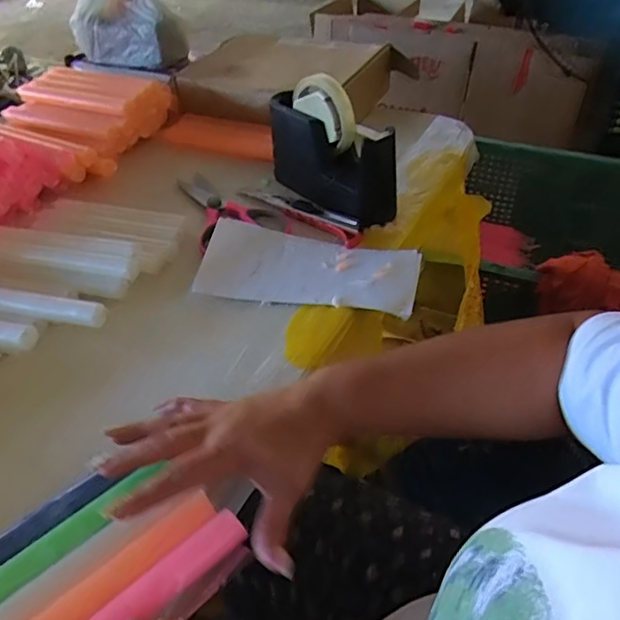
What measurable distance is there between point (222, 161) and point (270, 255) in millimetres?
245

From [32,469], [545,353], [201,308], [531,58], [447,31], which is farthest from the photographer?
[447,31]

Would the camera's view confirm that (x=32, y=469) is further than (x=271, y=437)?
Yes

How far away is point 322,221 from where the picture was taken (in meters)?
0.626

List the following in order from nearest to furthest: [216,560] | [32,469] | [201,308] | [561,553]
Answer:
[561,553] → [216,560] → [32,469] → [201,308]

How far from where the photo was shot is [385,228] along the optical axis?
62.8cm

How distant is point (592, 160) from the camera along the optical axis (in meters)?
0.945

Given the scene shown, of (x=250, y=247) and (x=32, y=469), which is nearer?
(x=32, y=469)

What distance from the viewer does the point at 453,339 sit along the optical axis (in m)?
0.408

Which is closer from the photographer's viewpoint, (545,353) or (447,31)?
(545,353)

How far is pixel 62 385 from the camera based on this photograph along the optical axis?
49.3 centimetres

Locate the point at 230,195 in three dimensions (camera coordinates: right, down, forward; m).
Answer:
(-0.102, -0.147, 0.702)

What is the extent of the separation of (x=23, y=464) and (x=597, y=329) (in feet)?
1.457

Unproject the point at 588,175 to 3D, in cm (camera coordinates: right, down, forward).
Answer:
(48.2, -23.2, 94.4)

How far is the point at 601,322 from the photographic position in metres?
0.365

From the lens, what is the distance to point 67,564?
0.335m

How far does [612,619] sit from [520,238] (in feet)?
3.102

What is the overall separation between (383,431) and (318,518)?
0.669 ft

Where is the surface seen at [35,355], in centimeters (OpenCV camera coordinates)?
(-25.6, 4.2, 50.9)

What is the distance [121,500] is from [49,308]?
24.6 cm

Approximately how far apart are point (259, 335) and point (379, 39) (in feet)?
5.055

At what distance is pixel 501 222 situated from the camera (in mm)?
1071

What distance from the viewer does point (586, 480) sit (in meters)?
0.274
